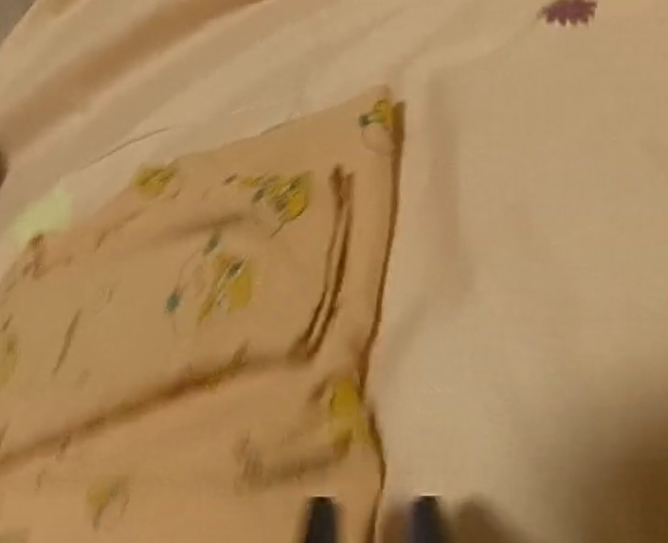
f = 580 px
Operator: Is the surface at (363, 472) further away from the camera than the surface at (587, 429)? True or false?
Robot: True.
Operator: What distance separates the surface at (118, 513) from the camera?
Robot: ~19.1 centimeters.
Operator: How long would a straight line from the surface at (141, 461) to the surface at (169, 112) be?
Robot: ~22.7 centimeters.
